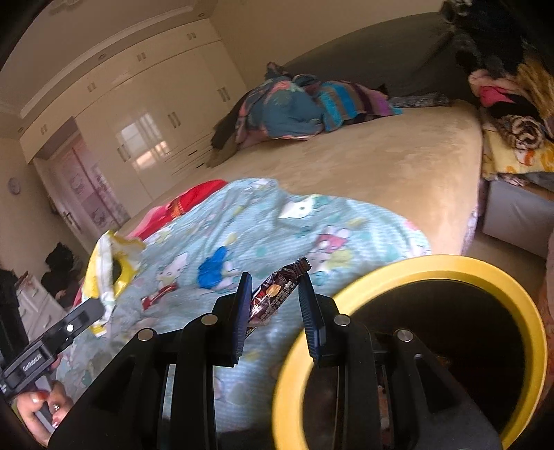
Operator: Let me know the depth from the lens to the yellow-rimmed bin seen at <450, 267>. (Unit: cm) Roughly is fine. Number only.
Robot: 17
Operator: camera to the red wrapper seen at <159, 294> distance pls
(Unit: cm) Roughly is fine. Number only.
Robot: 38
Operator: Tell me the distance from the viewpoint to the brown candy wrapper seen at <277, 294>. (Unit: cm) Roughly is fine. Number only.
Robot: 11
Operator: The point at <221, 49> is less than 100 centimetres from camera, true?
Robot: no
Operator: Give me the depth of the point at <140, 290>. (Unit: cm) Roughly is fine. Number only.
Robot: 41
